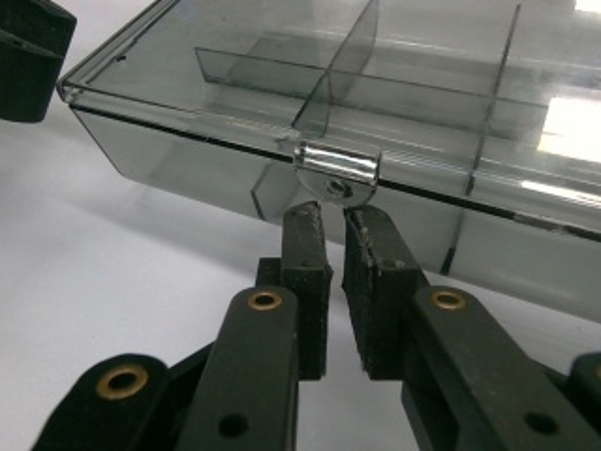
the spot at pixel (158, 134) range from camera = 11.6 centimeters
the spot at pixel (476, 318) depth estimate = 6.2 centimeters
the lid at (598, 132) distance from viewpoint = 14.7 centimeters
